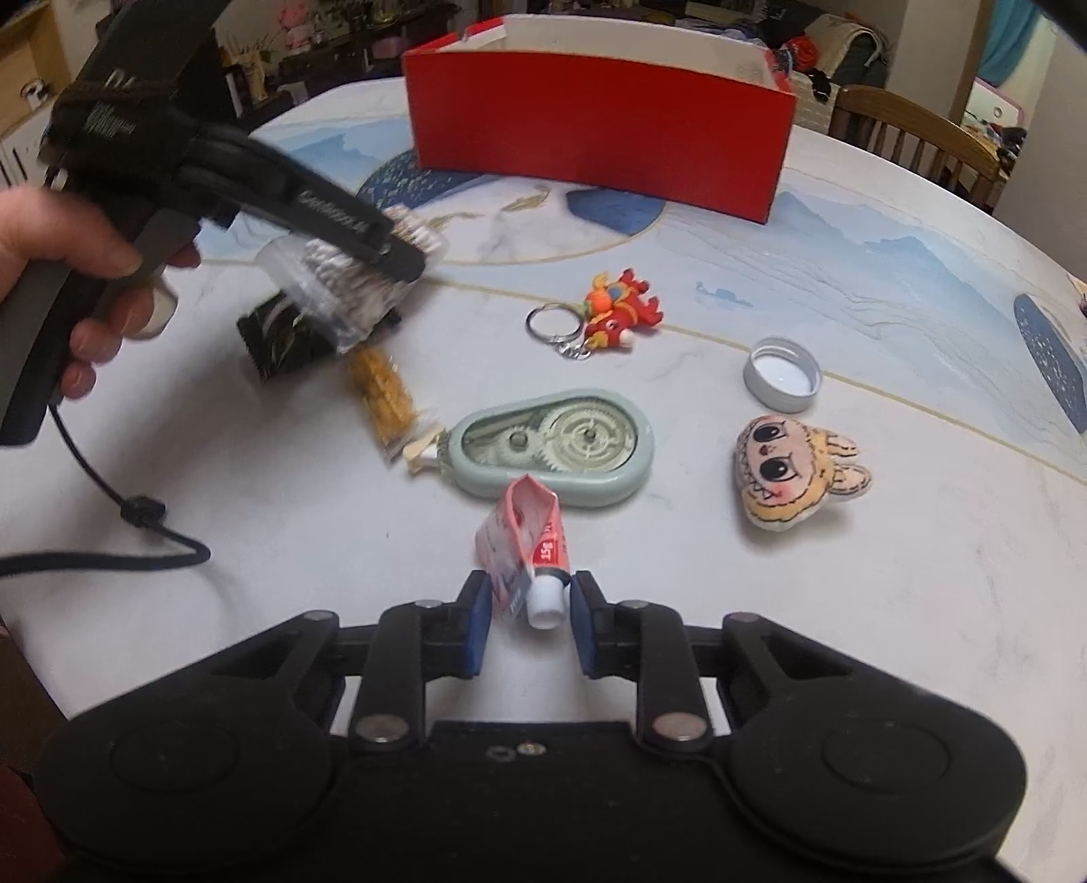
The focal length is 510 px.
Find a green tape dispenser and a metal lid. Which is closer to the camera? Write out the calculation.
Green tape dispenser: pixel (558, 447), depth ~ 19.7 cm
Metal lid: pixel (780, 374), depth ~ 23.4 cm
Comparison: 19.7 < 23.4
Closer: green tape dispenser
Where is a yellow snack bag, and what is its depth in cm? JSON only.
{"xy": [383, 398], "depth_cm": 21.0}
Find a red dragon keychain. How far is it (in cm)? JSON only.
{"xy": [611, 315], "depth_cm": 24.6}
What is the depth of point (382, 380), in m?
0.21
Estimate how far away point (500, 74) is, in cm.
27.2
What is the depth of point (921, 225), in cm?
35.0
